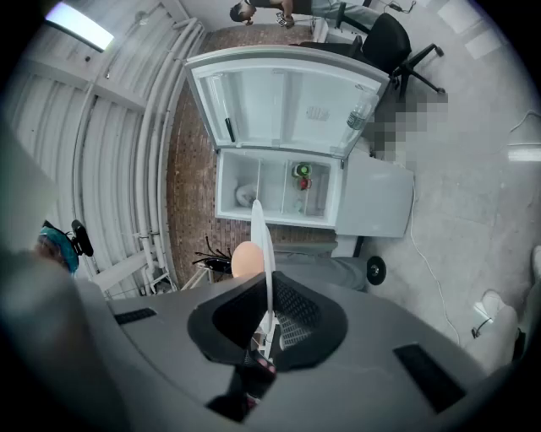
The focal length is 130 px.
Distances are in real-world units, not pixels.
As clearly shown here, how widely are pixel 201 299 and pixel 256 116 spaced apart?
65.0cm

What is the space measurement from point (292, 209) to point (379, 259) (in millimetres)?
1045

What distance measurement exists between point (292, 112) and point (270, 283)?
0.618 metres

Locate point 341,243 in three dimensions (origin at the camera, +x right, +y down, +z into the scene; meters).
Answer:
(0.797, 0.339, 1.322)

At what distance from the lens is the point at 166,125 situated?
3.641 feet

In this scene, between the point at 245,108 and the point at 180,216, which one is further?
the point at 180,216

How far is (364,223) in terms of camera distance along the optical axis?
72.4 cm

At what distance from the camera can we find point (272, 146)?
64.9 cm

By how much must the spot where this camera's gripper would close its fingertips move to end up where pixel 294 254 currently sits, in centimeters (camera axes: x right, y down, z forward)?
(19.1, 26.4, 84.7)

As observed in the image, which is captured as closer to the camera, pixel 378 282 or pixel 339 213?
pixel 339 213

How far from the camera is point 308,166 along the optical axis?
834mm

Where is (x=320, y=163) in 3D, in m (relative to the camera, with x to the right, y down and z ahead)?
(0.354, -0.358, 0.837)

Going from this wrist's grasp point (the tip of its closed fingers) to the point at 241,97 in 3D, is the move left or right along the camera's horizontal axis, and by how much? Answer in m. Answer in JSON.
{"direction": "left", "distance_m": 0.113}

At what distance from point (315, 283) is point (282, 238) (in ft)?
4.390

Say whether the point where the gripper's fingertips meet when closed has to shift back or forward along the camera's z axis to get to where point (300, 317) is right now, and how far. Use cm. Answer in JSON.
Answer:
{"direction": "back", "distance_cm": 3.9}

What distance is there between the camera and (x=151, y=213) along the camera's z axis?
4.043 ft

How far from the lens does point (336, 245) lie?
3.034 feet

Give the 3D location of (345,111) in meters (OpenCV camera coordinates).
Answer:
(0.308, -0.422, 0.400)

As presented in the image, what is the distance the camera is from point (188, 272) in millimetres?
1616

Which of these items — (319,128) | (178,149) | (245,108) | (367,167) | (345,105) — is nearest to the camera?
(345,105)

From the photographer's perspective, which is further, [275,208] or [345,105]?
[275,208]

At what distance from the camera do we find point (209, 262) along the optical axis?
1.081m

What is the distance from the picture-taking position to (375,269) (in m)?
1.041

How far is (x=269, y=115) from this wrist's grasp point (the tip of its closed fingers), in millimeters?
615

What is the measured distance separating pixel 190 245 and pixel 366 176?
1.986 metres

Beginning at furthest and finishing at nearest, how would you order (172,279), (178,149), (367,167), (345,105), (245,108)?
(172,279) → (178,149) → (367,167) → (245,108) → (345,105)

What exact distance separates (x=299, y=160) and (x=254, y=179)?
0.473m
